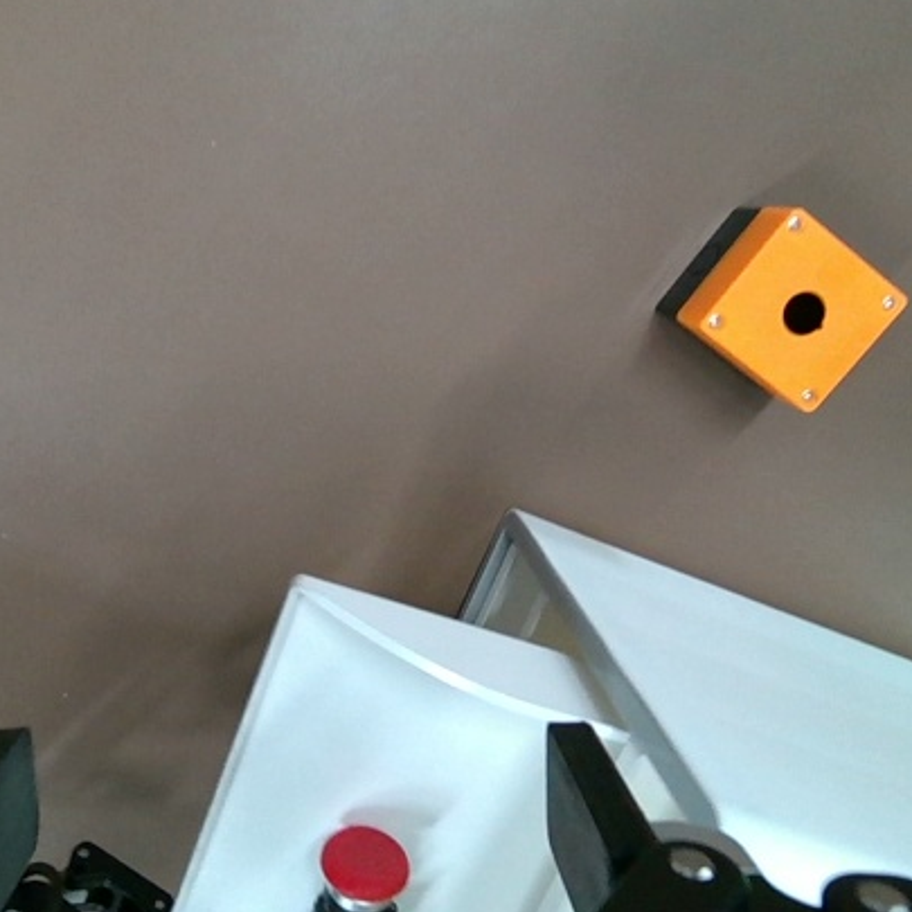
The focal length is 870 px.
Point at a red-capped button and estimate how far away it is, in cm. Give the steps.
Position in the image: (365, 865)
Opposite edges: (323, 865), (408, 865)
Size in the image = 408 - 323 = 85 px
Real size ~ 3.5 cm
Distance = focal length * real size / size in the image = 870 * 3.5 / 85 = 35.8 cm
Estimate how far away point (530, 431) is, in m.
0.50
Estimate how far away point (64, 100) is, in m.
0.45
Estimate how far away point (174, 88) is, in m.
0.45
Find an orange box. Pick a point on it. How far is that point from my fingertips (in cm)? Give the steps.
Where the fingertips would meet: at (290, 741), depth ~ 16.4 cm
Orange box: at (775, 291), depth ~ 42.2 cm
Ahead = object depth - fingertip depth = 42.2 - 16.4 = 25.8 cm
Right of the fingertips ~ 21.9 cm
Down from the fingertips ~ -12.5 cm
Straight-line distance = sqrt(ahead**2 + right**2 + down**2) = sqrt(25.8**2 + 21.9**2 + (-12.5)**2) = 36.1 cm
